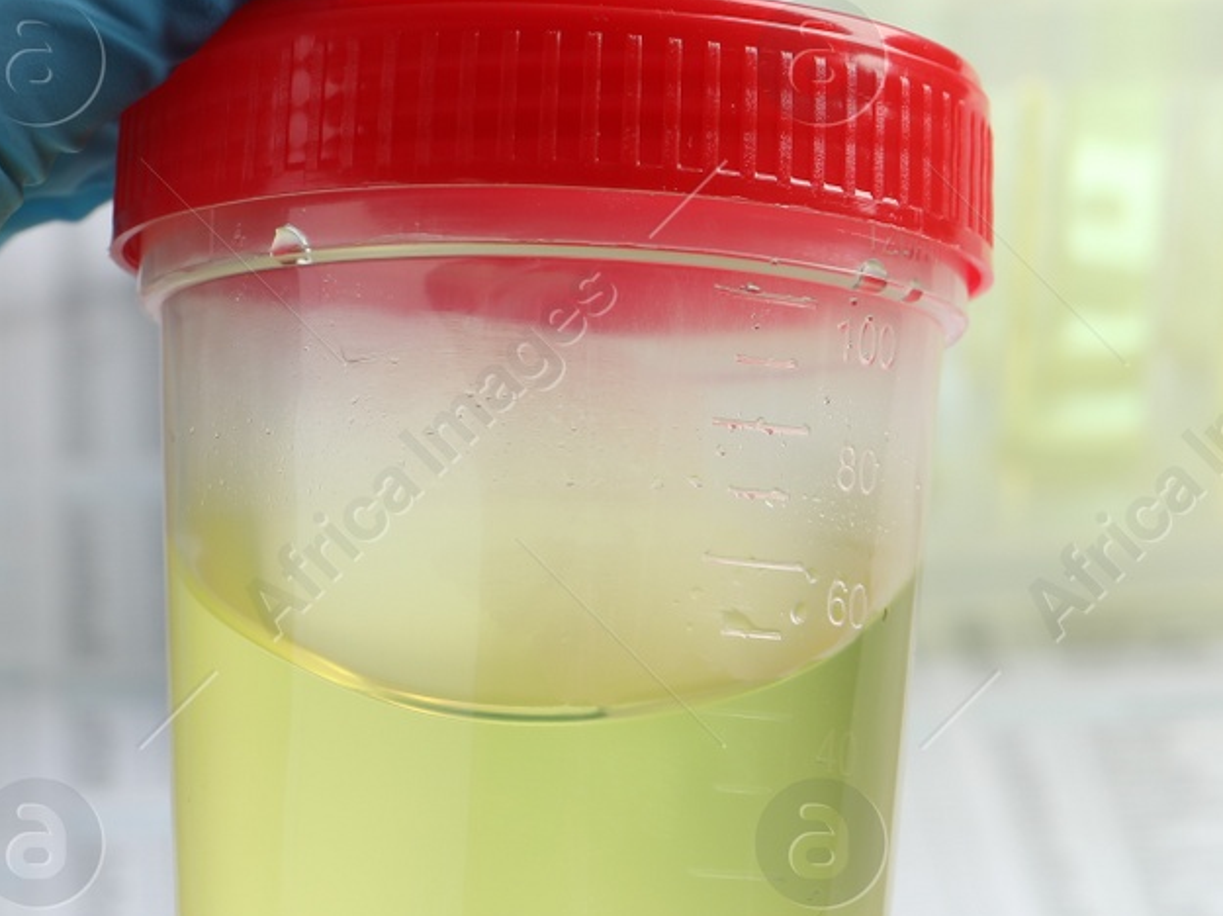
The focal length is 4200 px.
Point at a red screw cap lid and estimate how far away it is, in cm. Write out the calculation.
Location: (566, 102)
Edge pixels: (128, 108), (979, 114)
Apparent span = sqrt((979 - 128)^2 + (114 - 108)^2) = 851 px
Actual span: about 6.4 cm
Distance = focal length * actual span / apparent span = 4200 * 6.4 / 851 = 31.6 cm
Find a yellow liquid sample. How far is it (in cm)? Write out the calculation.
Location: (535, 860)
Edge pixels: (179, 834), (885, 885)
Apparent span = sqrt((885 - 179)^2 + (885 - 834)^2) = 708 px
Actual span: about 5.6 cm
Distance = focal length * actual span / apparent span = 4200 * 5.6 / 708 = 33.2 cm
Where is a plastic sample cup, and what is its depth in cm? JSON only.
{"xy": [548, 505], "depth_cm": 32.1}
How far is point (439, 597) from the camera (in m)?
0.32
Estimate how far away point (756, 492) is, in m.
0.32
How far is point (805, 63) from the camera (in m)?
0.32
